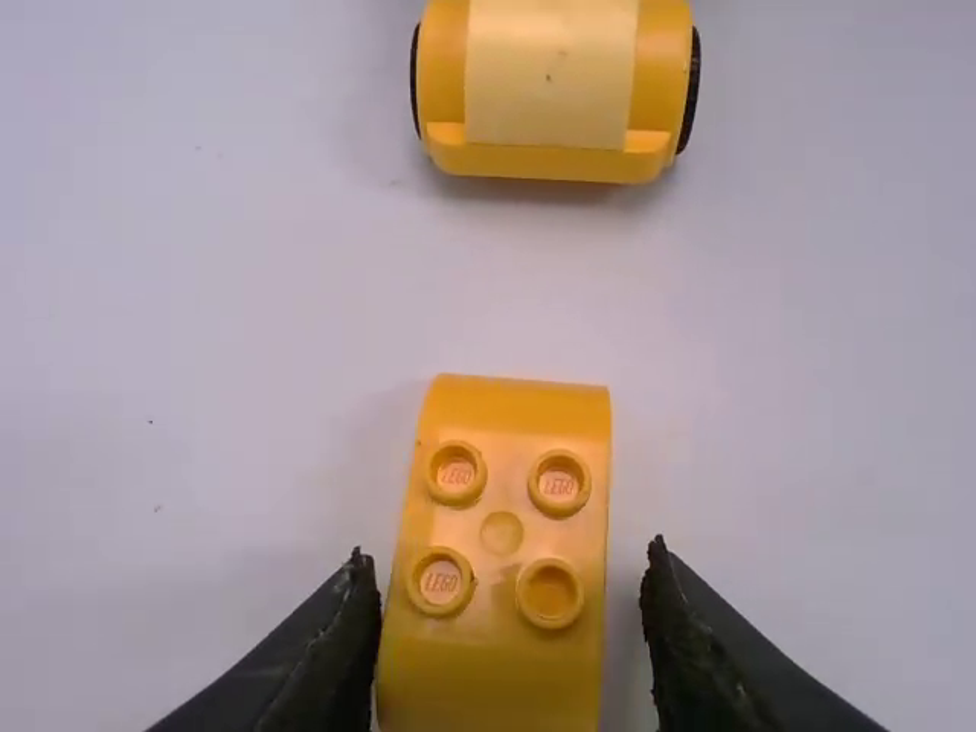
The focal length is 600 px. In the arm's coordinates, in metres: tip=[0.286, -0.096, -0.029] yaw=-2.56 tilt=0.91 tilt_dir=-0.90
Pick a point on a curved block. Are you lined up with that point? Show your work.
Curved block: pixel (500, 534)
Going straight down, the gripper lands at: (504, 587)
Offset right in the picture ≈ 0.002 m
Offset up in the picture ≈ 0.006 m
Picture right, in the arm's axes = (cos(yaw), sin(yaw)) = (cos(-2.56), sin(-2.56)) = (-0.836, -0.549)
Picture up, in the arm's axes = (-sin(yaw), cos(yaw)) = (0.549, -0.836)
Move = offset right · picture right + offset up · picture up = 0.002 · (-0.836, -0.549) + 0.006 · (0.549, -0.836) = (0.002, -0.006) m
Target = tip + move = (0.286, -0.096) + (0.002, -0.006) = (0.288, -0.102) m
Distance to move = √(0.002² + (-0.006)²) = 0.006 m
Lined up (within 0.02 m)? 0.006 < 0.02, so yes
